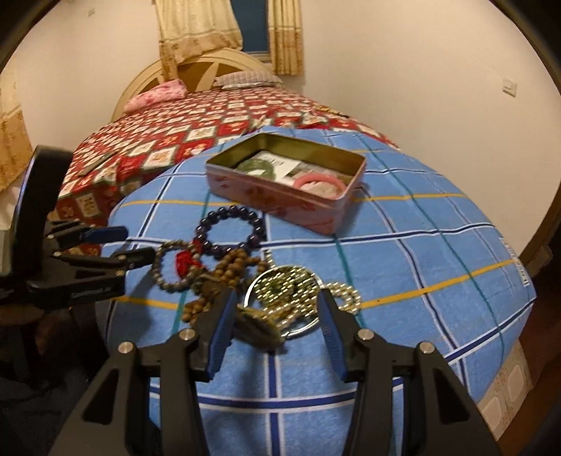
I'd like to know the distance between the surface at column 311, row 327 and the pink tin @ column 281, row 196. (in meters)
Roughly 0.142m.
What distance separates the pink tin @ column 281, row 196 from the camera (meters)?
Roughly 0.235m.
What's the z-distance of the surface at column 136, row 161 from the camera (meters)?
Roughly 0.450m.
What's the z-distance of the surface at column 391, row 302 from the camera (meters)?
Roughly 0.167m.
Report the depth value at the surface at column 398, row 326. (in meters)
Roughly 0.148m.
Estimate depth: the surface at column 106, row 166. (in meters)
Roughly 0.462m.
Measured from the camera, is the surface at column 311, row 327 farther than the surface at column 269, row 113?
No.
